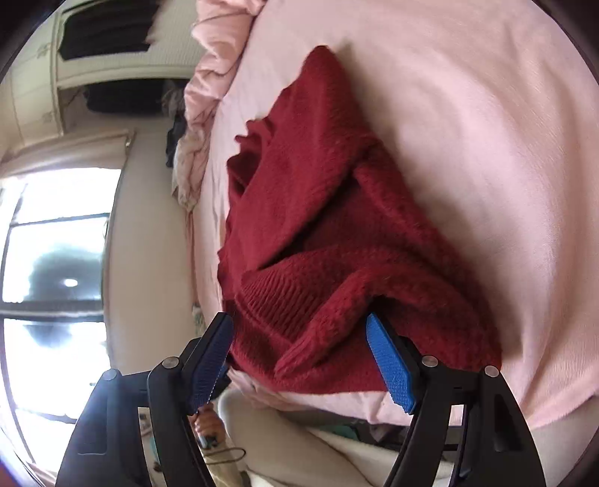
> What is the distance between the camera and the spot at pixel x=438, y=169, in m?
About 0.119 m from the camera.
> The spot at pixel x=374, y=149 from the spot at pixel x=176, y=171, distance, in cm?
Close to 125.2 cm.
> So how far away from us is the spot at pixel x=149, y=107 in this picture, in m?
I'd estimate 1.411 m.
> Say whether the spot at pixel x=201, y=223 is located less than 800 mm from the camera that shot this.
no
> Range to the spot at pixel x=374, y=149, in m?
The depth is 0.152 m.
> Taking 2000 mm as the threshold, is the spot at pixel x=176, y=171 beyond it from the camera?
no
